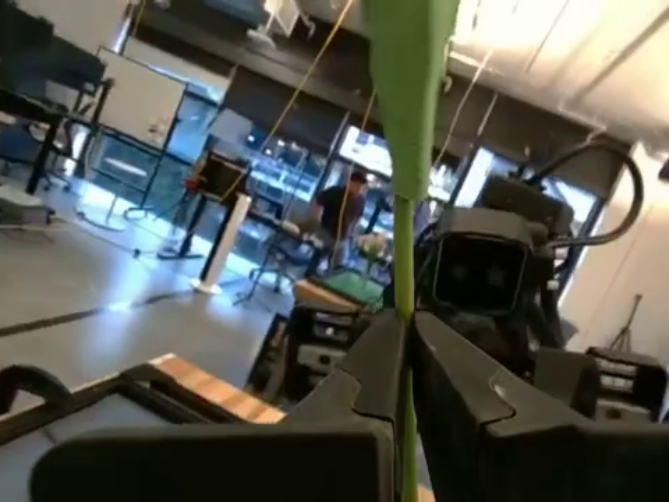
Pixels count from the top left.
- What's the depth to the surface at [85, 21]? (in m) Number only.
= 4.44
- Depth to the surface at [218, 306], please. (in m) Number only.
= 4.05
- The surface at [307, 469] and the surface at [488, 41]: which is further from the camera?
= surface at [488, 41]
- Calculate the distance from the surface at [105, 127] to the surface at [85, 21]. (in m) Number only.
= 1.04
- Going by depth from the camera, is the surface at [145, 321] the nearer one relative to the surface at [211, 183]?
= Yes
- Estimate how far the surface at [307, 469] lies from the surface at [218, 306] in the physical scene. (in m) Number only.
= 4.17
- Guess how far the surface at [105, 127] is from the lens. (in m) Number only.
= 5.02
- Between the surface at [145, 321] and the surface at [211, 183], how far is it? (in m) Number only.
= 1.64
